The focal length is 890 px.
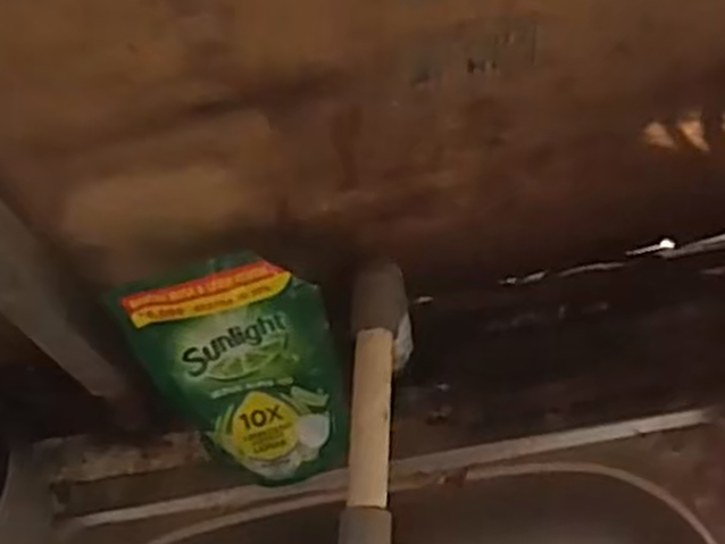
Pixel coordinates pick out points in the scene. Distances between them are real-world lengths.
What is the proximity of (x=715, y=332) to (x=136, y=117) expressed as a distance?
42.4cm

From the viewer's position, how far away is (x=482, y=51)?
456 millimetres

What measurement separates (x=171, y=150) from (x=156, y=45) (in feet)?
0.236

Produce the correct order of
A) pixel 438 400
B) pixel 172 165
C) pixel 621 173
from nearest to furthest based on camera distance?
pixel 172 165
pixel 621 173
pixel 438 400

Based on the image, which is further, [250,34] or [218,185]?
[218,185]

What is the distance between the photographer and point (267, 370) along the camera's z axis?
0.581m

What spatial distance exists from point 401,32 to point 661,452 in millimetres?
353

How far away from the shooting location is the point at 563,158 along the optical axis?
21.46 inches

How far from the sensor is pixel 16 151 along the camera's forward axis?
479mm

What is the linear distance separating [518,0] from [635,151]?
16.0 cm

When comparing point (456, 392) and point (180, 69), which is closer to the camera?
point (180, 69)

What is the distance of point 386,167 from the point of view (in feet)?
1.712

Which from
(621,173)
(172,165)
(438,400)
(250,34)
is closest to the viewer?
(250,34)

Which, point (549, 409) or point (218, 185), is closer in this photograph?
point (218, 185)

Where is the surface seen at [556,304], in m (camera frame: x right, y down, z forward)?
(0.150, 0.026, 0.671)

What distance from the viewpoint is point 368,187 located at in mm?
538

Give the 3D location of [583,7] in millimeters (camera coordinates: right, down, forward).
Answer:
(109, -128, 441)

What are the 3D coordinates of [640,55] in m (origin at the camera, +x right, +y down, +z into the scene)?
(0.150, -0.115, 0.478)

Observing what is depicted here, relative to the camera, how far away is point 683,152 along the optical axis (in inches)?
21.85

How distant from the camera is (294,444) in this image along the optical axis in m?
0.606

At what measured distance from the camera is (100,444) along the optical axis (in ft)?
2.147

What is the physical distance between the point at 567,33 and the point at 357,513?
273 mm

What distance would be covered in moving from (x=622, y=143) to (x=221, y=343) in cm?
27.6
